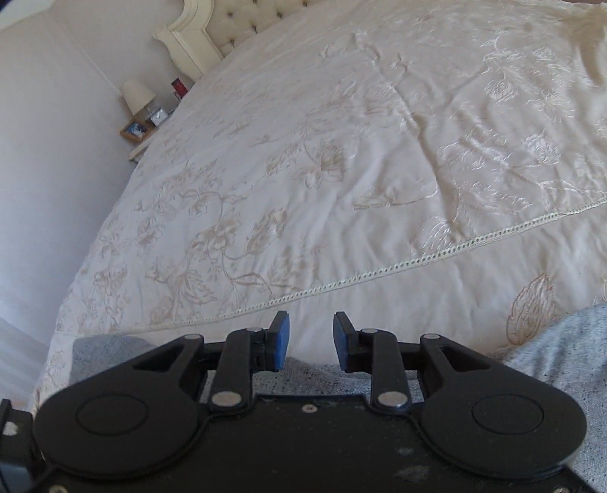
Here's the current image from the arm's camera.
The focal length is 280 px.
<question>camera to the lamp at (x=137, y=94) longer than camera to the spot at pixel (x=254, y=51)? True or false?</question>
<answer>True.</answer>
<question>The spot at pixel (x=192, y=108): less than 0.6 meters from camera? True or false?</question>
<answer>False.</answer>
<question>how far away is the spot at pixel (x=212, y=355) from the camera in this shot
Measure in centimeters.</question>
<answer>8.0</answer>
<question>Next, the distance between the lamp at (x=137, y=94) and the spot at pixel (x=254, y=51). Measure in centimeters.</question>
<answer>97.3</answer>
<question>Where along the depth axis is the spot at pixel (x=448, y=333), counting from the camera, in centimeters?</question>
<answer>18.1</answer>
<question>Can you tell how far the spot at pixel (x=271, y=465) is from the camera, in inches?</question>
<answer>1.5</answer>
